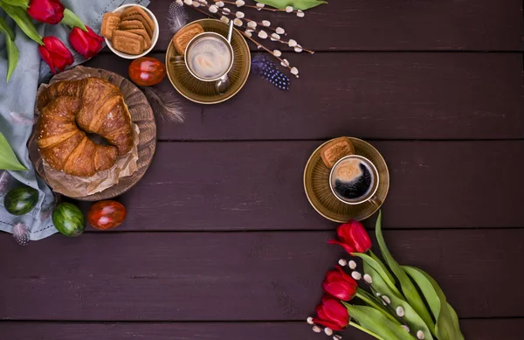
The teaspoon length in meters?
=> ~0.11 metres.
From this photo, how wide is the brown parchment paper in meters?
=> ~0.14 metres.
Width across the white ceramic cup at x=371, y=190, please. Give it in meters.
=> ~0.07 metres.
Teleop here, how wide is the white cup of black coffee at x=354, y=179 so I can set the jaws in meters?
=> ~0.07 metres.
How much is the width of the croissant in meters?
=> ~0.14 metres.
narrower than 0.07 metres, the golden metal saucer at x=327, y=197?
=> No.
